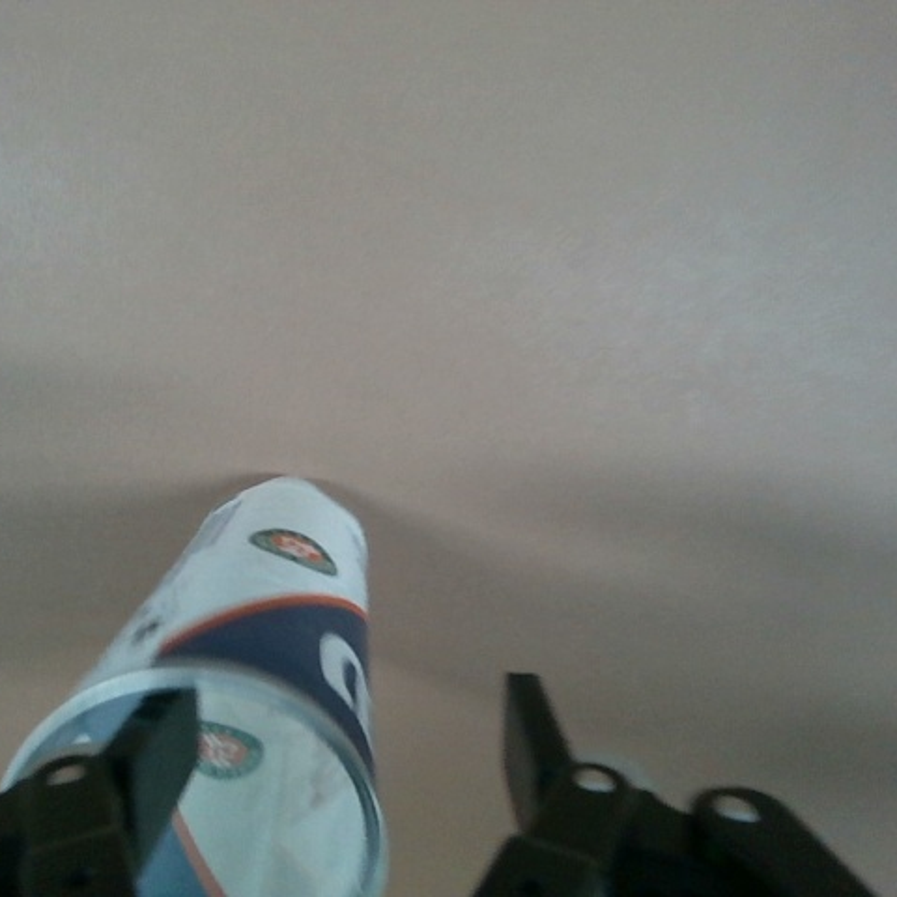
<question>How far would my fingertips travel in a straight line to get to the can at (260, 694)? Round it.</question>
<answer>Around 3 centimeters</answer>
